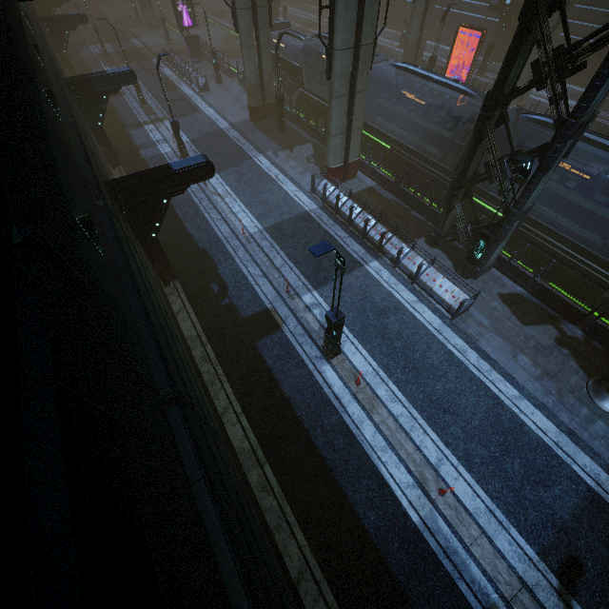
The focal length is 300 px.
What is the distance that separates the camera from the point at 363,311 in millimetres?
12938

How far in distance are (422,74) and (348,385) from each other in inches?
645

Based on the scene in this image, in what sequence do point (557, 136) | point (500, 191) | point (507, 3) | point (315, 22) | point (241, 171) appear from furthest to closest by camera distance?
1. point (315, 22)
2. point (507, 3)
3. point (241, 171)
4. point (500, 191)
5. point (557, 136)

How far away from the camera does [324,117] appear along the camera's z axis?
21.7m

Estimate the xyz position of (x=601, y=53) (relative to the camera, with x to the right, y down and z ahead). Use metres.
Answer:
(25.16, -21.22, 25.77)

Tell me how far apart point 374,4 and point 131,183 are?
41.2ft

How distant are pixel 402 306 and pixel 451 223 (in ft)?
16.9

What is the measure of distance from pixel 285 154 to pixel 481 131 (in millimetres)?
13422

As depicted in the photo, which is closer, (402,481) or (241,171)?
(402,481)

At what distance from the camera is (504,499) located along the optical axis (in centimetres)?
884

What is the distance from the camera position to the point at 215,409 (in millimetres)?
10508

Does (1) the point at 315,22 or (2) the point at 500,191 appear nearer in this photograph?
(2) the point at 500,191

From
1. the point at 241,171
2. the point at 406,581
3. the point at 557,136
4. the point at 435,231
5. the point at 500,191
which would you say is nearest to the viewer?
the point at 406,581

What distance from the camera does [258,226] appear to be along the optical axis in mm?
16406

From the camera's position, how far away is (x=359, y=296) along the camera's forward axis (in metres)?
13.4

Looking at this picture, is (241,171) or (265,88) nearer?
(241,171)

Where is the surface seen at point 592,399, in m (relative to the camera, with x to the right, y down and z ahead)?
(9.95, 3.27, 10.52)

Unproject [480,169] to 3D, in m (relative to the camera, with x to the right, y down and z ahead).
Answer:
(9.16, -7.02, 15.88)

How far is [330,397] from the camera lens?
1072 cm

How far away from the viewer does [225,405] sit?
10586mm

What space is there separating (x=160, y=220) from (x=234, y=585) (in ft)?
38.1

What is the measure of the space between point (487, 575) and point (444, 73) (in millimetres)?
32114

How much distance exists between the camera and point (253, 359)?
11.6 metres
